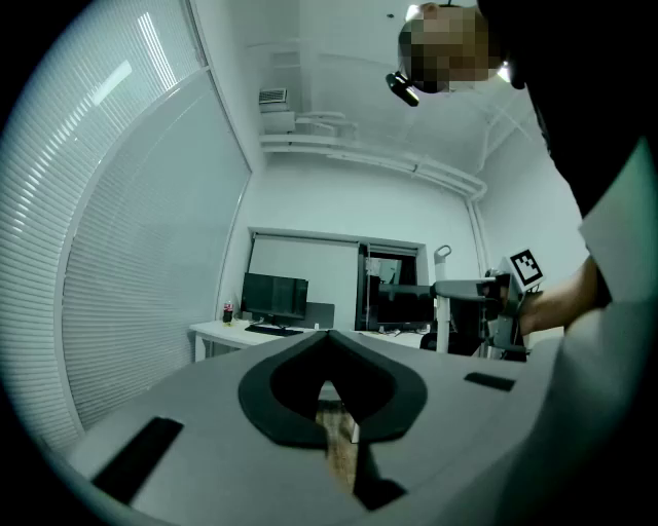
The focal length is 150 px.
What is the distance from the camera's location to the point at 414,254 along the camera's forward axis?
1928 millimetres

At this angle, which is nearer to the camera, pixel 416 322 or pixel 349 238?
pixel 416 322

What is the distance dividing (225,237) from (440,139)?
10.089 ft

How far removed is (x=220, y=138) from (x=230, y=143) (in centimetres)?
16.3

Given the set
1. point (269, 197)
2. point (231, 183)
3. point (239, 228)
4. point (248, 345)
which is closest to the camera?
point (248, 345)

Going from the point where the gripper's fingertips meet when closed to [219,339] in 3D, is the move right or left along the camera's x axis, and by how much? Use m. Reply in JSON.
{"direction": "left", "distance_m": 0.695}

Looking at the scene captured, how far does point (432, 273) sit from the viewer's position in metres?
1.658

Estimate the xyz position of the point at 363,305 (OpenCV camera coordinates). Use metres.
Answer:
(0.426, 0.534, 1.727)

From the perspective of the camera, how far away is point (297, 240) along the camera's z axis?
1788mm

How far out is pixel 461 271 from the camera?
1.720 meters

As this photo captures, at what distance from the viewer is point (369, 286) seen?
1807 mm

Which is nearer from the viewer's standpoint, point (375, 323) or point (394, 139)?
point (375, 323)

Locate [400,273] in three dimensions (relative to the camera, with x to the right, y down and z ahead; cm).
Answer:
(97.6, 18.7, 193.0)

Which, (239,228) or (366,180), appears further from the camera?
(366,180)

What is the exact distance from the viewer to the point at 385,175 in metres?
1.996

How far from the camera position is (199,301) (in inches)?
38.31

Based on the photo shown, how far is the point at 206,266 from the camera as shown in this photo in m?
1.046

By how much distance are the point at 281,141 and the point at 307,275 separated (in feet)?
5.302

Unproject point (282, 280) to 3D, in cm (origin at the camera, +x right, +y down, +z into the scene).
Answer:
(-39.7, 19.1, 134.8)

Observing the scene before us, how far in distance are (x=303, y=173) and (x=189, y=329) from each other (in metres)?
2.076

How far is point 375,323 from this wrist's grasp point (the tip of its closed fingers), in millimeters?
1471

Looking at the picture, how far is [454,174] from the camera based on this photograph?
165.5 centimetres

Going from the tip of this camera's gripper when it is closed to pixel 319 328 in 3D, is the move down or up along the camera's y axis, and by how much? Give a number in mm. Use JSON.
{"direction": "down", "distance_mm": 590}

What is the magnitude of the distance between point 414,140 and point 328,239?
198.7cm

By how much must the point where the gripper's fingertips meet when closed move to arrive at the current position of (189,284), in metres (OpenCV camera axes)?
(-0.962, 0.117, 0.757)

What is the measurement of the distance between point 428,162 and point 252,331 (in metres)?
2.652

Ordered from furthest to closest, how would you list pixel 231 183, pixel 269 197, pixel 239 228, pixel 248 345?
pixel 269 197 → pixel 239 228 → pixel 231 183 → pixel 248 345
